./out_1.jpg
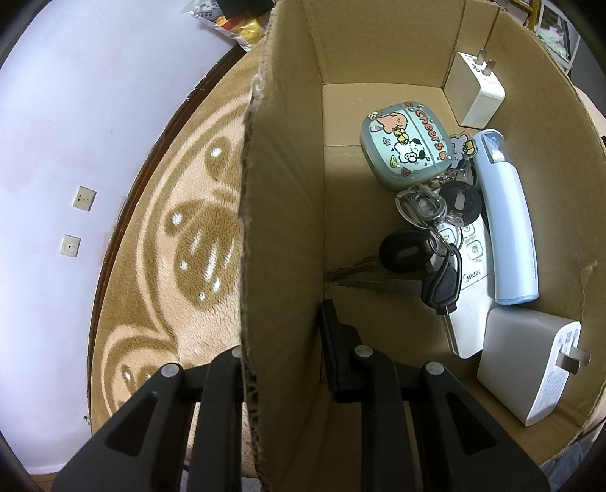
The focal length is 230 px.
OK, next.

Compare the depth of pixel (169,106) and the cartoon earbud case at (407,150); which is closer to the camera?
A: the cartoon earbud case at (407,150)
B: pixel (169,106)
A
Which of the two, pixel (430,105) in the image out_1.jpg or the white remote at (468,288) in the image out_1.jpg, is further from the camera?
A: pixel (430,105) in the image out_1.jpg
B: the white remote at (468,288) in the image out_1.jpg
A
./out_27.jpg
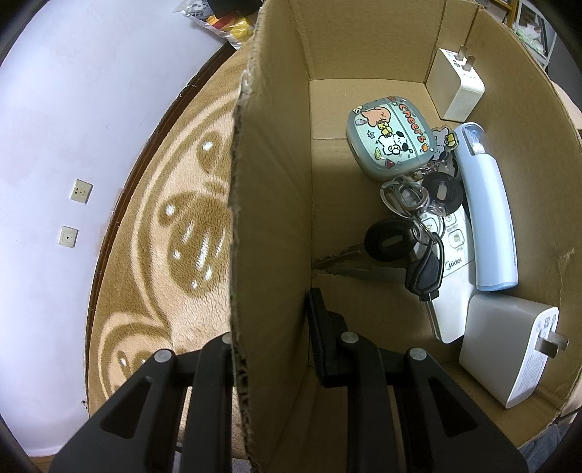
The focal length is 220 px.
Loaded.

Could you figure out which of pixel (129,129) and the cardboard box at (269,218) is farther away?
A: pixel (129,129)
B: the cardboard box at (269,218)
A
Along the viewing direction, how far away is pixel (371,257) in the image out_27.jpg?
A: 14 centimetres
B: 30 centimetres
A
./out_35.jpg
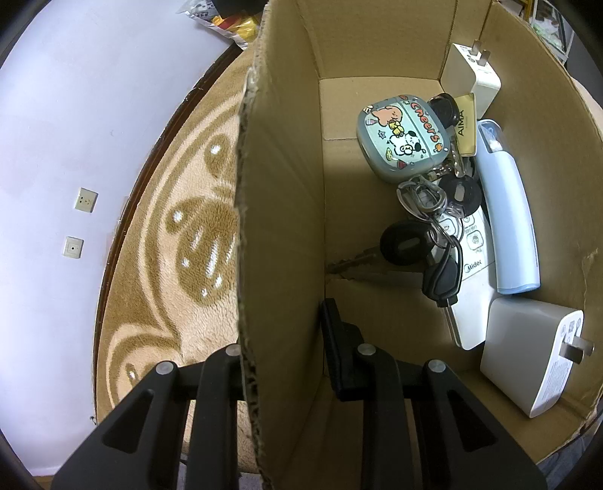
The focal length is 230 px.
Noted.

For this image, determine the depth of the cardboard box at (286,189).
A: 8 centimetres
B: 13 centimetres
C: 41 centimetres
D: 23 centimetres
A
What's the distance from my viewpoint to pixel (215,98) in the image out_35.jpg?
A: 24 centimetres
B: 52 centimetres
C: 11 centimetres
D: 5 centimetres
A
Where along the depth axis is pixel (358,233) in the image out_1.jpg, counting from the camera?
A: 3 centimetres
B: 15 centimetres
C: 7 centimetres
B
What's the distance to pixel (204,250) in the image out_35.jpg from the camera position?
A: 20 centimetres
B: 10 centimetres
A
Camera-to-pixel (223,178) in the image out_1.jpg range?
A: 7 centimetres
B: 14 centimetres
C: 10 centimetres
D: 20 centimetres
D
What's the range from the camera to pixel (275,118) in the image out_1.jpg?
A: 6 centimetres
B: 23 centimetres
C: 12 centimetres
A
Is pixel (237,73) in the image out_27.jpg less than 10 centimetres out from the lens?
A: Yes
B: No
B
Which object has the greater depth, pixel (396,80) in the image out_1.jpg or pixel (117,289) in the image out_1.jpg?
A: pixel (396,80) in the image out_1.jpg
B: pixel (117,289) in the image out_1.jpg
B
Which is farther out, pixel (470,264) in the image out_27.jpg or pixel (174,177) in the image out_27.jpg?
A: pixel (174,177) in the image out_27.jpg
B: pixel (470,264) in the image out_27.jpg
A
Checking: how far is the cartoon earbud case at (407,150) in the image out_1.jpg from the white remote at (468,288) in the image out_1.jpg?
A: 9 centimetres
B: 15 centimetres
A
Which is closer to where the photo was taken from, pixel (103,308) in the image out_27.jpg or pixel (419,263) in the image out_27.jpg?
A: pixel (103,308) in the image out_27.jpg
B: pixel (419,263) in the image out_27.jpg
B
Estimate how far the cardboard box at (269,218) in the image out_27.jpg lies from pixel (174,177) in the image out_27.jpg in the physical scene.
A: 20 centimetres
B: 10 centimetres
A
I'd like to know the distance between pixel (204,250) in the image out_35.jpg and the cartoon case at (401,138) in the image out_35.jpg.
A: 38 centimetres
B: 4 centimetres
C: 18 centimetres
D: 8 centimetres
C
